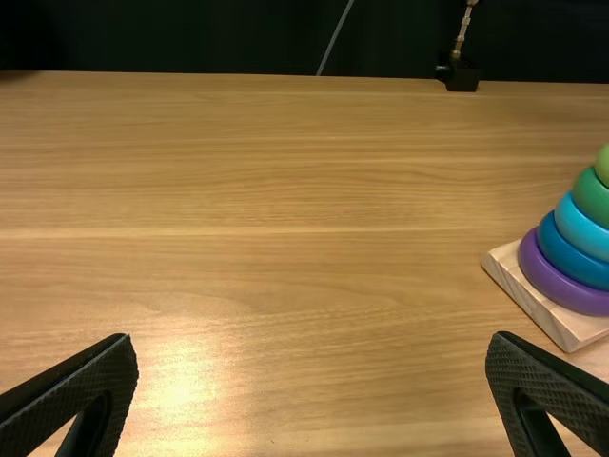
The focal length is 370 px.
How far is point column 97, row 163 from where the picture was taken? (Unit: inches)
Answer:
14.7 inches
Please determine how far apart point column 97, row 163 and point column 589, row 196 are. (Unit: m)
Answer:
0.413 metres
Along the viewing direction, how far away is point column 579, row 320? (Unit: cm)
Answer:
23.5 centimetres
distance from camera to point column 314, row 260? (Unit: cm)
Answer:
28.9 centimetres
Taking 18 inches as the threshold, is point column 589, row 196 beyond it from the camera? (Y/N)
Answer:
N
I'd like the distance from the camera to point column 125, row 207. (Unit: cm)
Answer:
32.6 centimetres
